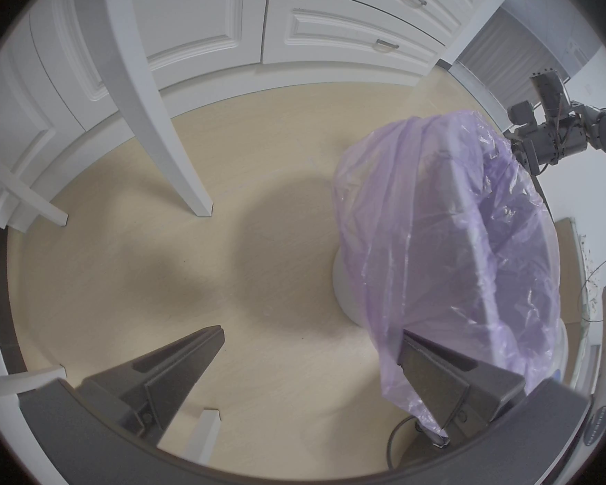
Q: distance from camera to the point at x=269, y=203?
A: approx. 0.301 metres
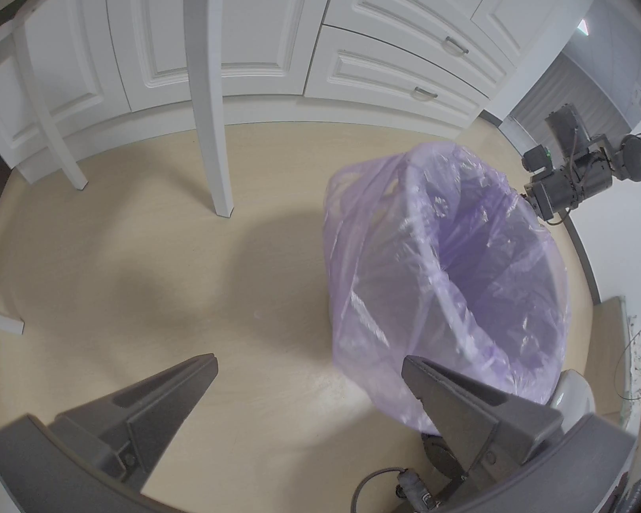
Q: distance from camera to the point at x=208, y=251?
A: approx. 0.304 metres
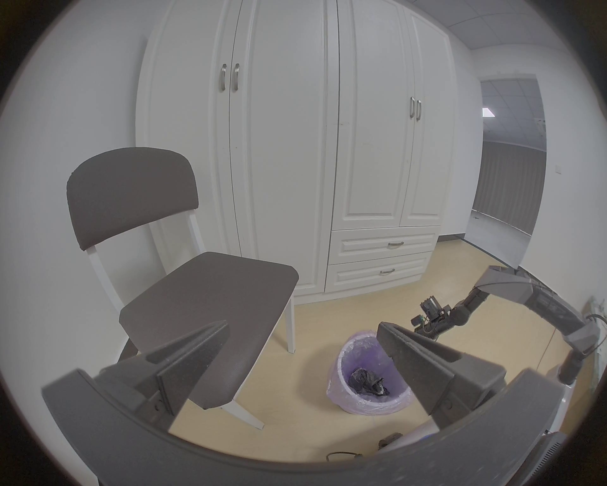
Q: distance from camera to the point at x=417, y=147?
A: approx. 0.627 metres
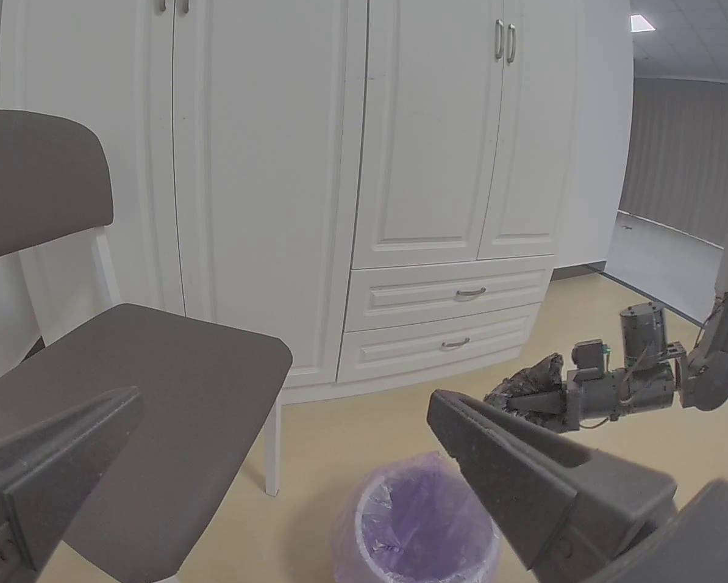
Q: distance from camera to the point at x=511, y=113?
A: approx. 0.766 metres
